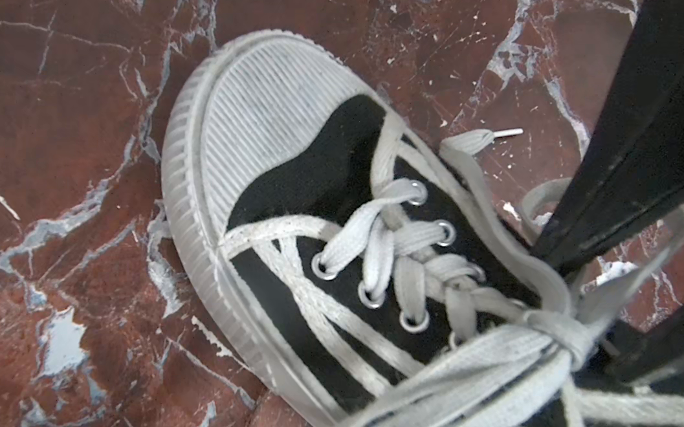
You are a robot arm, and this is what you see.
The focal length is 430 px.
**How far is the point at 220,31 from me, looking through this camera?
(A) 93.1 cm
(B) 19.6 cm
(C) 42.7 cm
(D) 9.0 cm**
(B) 19.6 cm

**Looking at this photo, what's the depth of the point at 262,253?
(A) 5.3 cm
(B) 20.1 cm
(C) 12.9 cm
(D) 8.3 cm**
(C) 12.9 cm

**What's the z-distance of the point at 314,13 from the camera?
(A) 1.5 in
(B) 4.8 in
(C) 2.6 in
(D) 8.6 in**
(D) 8.6 in

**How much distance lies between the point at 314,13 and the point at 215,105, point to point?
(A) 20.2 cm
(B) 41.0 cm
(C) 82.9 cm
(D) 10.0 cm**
(D) 10.0 cm

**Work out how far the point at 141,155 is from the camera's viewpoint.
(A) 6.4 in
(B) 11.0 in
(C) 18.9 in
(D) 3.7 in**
(A) 6.4 in

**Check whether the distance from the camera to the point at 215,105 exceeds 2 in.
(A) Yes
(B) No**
(A) Yes

